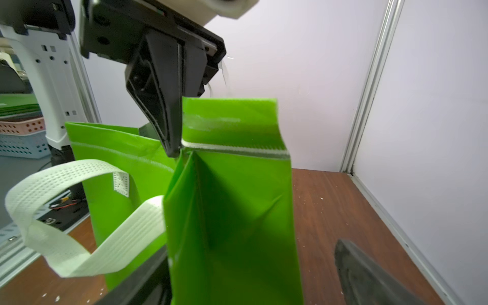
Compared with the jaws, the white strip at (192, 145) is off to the left.
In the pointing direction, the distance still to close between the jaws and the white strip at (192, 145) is 0.016 m.
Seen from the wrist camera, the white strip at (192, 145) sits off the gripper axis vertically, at 0.053 m up.
